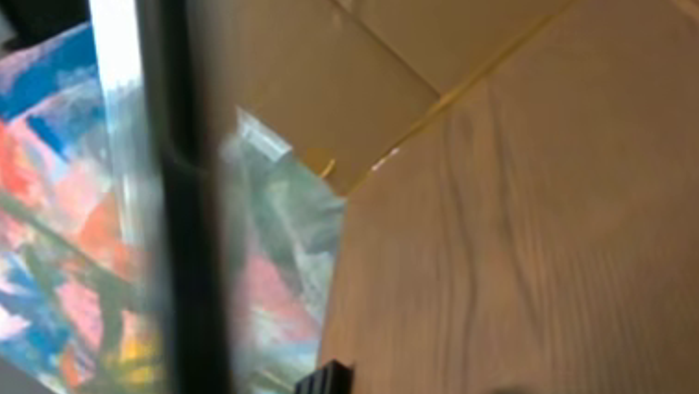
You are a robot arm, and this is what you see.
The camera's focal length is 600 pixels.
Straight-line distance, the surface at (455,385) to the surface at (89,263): 825 mm.
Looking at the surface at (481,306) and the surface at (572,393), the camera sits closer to the surface at (572,393).
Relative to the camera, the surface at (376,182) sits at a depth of 821 mm.
